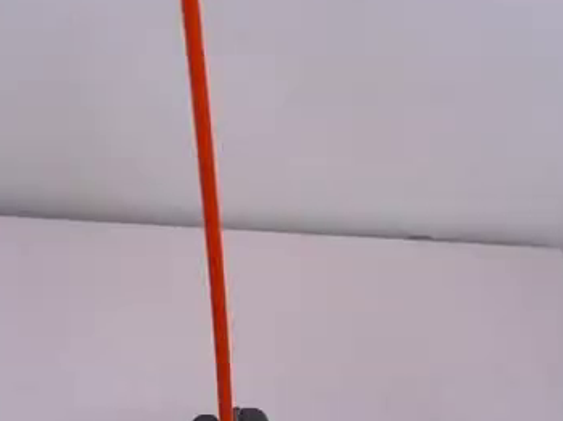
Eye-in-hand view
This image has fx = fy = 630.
Taking the spot at pixel (29, 362) as the reference, the spot at pixel (369, 388) is farther away by 0.116 metres.
The camera sees the spot at pixel (361, 346) at a depth of 0.608 metres.
Straight-line distance, the spot at pixel (193, 331) to the spot at pixel (189, 322): 0.011 metres.
